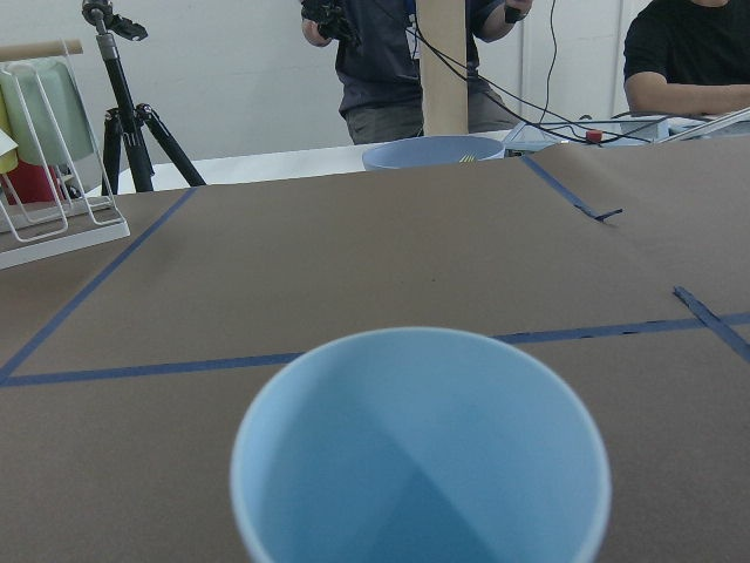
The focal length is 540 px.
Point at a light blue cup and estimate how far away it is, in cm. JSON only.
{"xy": [400, 445], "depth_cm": 17.5}
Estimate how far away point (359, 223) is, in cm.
49.5
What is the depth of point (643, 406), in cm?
24.4
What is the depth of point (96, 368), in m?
0.315
